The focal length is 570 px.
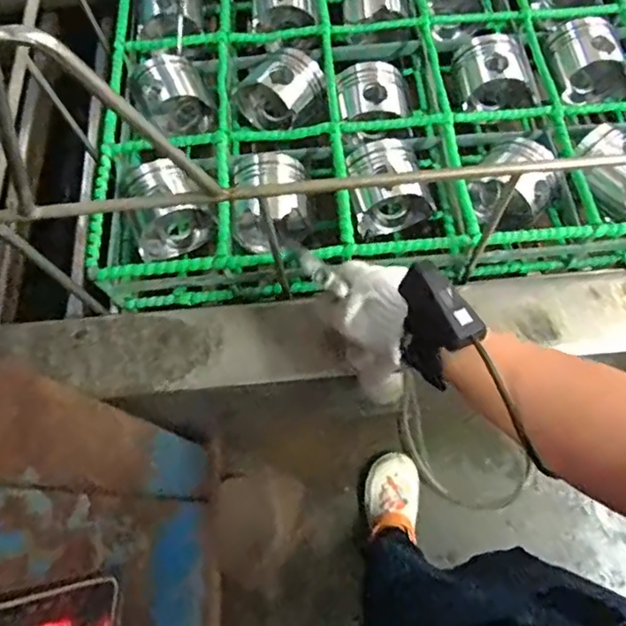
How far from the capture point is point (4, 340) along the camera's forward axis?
619 mm

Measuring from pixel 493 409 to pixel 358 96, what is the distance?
0.41m

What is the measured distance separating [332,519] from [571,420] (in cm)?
96.5

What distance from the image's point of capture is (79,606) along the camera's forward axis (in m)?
0.52

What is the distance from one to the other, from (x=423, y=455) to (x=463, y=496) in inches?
4.45

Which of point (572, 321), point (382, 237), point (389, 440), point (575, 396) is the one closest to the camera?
point (575, 396)

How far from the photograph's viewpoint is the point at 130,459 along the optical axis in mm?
629

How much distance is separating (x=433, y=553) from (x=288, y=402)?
0.42 meters

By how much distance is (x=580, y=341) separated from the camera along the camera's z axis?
61.4 centimetres

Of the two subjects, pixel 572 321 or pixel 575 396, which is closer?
pixel 575 396

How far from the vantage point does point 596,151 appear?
2.115ft

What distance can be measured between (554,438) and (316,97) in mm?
480

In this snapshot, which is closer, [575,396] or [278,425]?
[575,396]

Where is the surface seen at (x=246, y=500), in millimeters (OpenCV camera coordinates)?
(-133, 371, 1266)

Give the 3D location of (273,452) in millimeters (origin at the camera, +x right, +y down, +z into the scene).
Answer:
(-80, 282, 1286)

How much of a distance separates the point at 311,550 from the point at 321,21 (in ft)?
3.37

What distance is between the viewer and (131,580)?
62.7 centimetres

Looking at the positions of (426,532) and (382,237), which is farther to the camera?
(426,532)

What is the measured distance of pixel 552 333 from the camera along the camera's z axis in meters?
0.62

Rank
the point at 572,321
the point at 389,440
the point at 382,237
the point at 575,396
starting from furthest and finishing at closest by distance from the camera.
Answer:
the point at 389,440, the point at 382,237, the point at 572,321, the point at 575,396

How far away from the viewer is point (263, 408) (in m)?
1.28

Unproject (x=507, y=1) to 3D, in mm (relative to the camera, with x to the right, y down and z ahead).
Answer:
(278, -440, 738)

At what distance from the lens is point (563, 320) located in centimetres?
61.8
